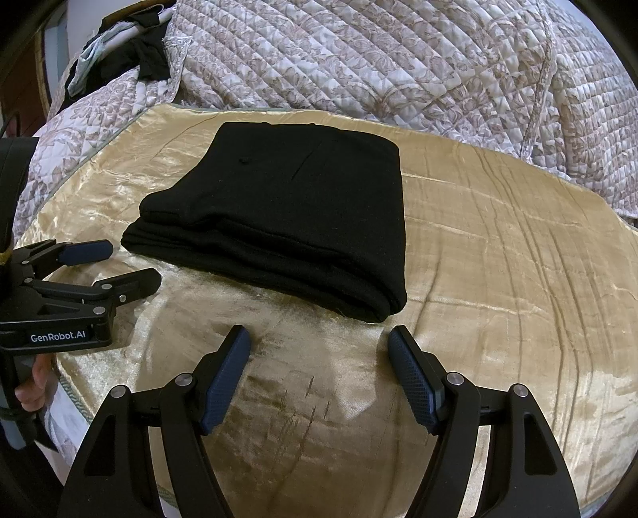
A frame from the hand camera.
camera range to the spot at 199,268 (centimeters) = 14.4
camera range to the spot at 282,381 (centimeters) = 10.2
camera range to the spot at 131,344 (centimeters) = 10.9
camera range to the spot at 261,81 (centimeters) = 37.0
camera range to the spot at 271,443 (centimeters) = 8.3
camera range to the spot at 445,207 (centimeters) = 18.6
